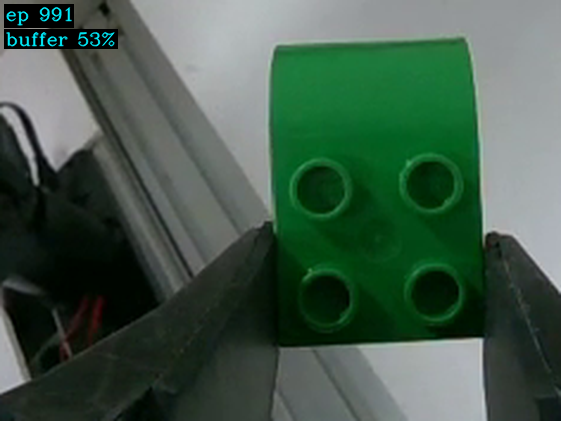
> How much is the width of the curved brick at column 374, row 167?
32mm
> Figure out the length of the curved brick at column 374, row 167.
46mm
